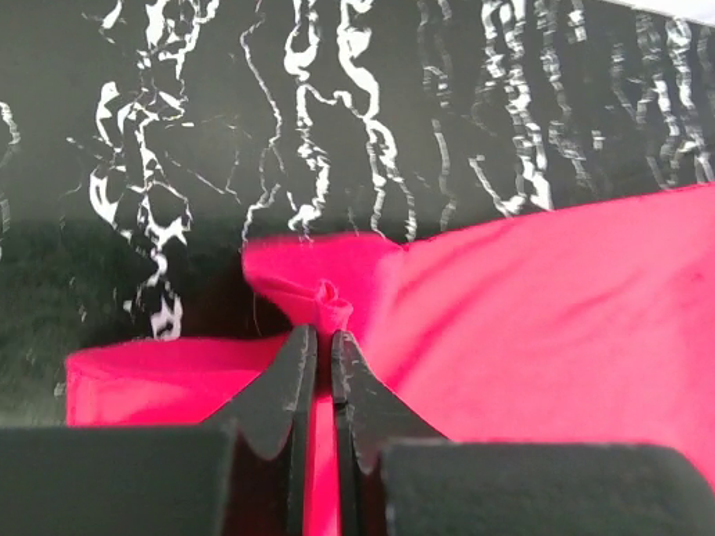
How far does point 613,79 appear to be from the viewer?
18.73 inches

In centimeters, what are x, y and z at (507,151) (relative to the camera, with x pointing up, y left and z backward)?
(8.7, -11.3, -41.2)

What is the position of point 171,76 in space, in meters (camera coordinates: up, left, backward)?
(0.111, 0.108, -0.309)

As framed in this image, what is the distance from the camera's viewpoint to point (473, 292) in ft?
1.235

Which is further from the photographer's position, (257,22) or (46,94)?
(257,22)

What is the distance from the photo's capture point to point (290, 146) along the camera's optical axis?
33.5 centimetres

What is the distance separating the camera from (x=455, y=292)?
1.212 ft

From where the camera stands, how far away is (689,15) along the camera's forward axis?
0.532 meters

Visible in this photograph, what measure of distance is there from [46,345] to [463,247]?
0.261 meters

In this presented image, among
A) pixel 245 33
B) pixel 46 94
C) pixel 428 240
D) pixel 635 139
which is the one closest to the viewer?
pixel 46 94

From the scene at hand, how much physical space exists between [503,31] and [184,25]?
247mm

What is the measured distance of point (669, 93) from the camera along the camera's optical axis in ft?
1.665

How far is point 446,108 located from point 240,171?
0.534 feet

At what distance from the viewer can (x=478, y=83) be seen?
1.342ft

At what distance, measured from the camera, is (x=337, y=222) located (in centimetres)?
34.1

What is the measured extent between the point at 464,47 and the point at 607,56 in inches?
6.08

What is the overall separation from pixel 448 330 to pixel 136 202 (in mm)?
211

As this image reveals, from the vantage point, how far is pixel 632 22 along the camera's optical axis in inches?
19.66

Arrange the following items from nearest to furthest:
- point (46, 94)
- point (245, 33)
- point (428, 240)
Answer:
point (46, 94) < point (245, 33) < point (428, 240)

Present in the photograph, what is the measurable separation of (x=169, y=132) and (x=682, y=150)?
0.451m

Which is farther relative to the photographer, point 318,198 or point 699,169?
point 699,169

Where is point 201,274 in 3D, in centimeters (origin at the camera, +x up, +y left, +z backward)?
(-0.4, 8.8, -30.0)

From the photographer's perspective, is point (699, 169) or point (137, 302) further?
point (699, 169)
